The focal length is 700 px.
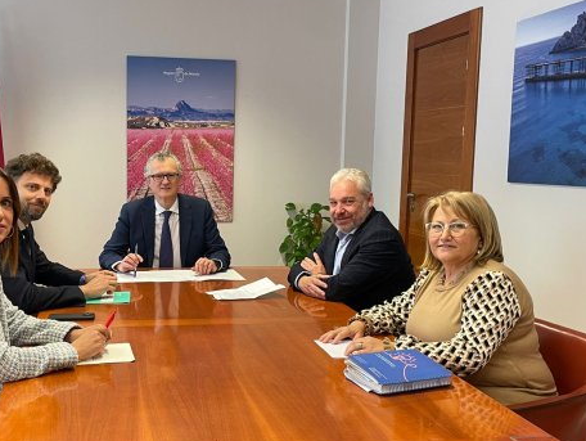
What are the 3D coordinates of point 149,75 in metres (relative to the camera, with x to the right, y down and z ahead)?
(-1.07, -1.08, 5.19)

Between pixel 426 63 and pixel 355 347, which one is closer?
pixel 355 347

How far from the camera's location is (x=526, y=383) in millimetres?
2050

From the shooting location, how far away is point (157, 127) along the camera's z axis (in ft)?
17.2

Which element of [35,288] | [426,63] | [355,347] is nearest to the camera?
[355,347]

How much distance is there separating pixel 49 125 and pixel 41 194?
7.98ft

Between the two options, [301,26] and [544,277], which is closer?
[544,277]

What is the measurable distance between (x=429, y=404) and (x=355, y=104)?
166 inches

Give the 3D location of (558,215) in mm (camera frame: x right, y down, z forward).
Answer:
(1255, -21, 3466)

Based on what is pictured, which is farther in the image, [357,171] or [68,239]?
[68,239]

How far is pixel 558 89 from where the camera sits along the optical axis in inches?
136

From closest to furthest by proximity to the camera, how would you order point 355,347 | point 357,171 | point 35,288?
point 355,347
point 35,288
point 357,171

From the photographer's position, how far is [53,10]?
5.00 meters

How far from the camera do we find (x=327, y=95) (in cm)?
560

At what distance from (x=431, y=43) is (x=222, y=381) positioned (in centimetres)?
357

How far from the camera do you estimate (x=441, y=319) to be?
2.13 metres

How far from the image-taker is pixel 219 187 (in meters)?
5.42

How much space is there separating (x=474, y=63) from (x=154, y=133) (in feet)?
7.71

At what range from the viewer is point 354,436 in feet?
4.48

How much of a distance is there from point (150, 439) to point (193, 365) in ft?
1.61

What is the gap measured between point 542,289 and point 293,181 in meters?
2.44

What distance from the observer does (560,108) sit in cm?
343

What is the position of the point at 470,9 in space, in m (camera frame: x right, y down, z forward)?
(1.03, -1.23, 4.24)
